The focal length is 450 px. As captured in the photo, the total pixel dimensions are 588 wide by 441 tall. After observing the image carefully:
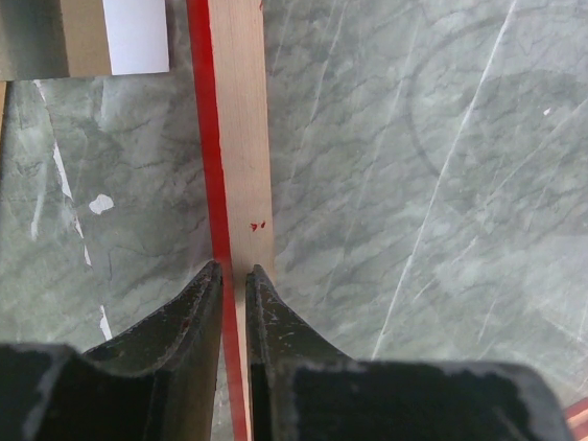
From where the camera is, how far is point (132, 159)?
13.7 cm

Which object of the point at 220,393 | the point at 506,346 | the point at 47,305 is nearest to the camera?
the point at 47,305

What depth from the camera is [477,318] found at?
0.260 meters

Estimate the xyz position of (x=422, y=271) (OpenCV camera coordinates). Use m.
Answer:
(0.061, 0.024, 0.222)

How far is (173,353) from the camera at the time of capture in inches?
2.93

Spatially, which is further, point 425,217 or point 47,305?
point 425,217

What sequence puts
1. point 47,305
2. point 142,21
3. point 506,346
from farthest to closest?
point 506,346 > point 47,305 > point 142,21

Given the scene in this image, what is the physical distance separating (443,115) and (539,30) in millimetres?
57

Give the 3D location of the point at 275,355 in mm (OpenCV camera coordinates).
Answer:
(-3, 23, 75)

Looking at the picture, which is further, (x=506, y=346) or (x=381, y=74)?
(x=506, y=346)

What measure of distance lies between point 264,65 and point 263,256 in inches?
2.46

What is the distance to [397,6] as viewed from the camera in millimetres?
162

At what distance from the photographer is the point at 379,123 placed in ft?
0.582

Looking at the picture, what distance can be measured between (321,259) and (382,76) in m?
0.075

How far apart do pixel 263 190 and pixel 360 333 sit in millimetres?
103

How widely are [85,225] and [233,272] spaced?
50mm

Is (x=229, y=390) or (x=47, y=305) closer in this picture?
(x=47, y=305)

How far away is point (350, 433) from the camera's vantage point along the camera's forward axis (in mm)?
31

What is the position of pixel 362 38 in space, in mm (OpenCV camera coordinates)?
(24, -64, 160)

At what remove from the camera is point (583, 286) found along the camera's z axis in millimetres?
301

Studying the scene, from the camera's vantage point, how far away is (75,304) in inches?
5.75

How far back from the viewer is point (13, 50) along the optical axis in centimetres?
10.8
